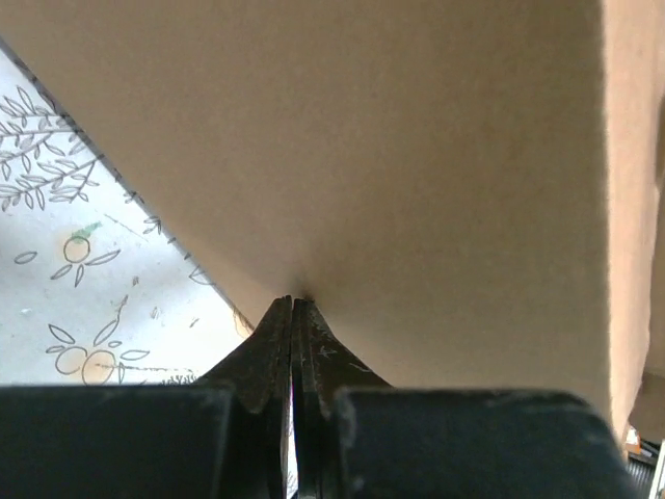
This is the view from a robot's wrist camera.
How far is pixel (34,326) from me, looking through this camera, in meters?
0.130 meters
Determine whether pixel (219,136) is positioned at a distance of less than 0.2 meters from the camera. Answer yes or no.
Yes
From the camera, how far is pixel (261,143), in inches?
3.7 inches
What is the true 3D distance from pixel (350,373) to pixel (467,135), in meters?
0.047 meters
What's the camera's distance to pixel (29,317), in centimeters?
12.9 centimeters
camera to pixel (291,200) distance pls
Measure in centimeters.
10.4 centimeters
